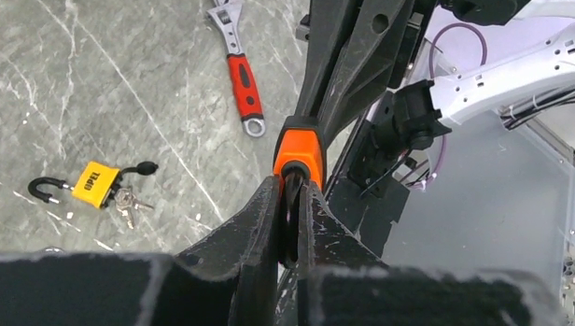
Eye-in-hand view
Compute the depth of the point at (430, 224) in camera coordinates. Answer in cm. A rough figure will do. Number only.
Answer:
67
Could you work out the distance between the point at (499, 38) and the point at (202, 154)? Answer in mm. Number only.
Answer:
603
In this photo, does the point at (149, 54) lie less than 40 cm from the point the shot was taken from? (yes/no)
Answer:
No.
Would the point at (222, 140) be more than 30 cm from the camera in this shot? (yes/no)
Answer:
Yes.
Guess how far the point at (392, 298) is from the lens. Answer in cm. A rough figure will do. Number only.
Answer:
3
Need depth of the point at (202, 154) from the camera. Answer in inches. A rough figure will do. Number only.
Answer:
22
